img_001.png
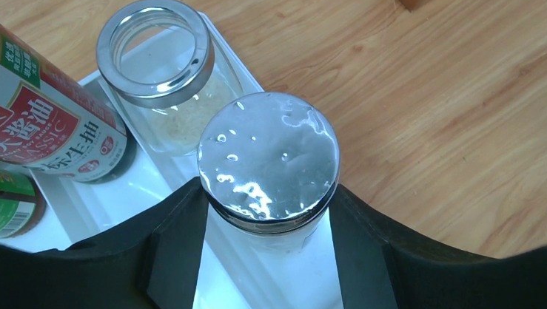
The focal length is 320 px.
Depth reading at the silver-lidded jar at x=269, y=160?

about 0.123 m

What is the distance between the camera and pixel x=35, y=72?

about 0.155 m

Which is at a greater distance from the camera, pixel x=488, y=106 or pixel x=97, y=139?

pixel x=488, y=106

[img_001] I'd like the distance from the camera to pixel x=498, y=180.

about 0.279 m

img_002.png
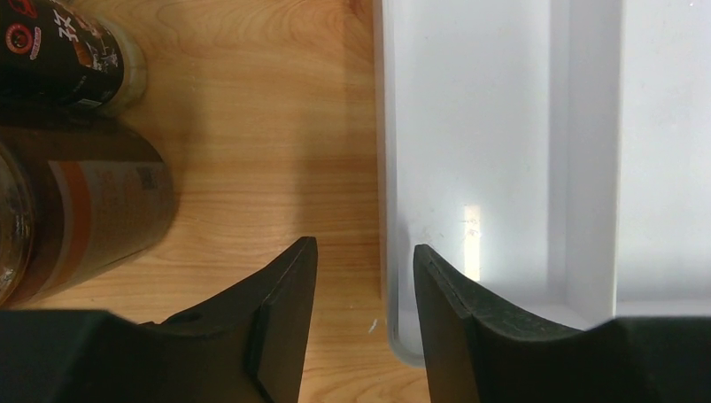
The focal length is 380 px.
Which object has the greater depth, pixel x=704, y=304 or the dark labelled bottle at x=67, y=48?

pixel x=704, y=304

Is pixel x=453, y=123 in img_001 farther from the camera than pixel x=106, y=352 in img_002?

yes

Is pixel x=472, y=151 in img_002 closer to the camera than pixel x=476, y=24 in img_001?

yes

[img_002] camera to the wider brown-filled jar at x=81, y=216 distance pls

about 0.108 m

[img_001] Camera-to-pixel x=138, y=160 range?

about 0.276 m

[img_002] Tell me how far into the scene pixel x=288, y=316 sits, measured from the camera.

about 0.095 m

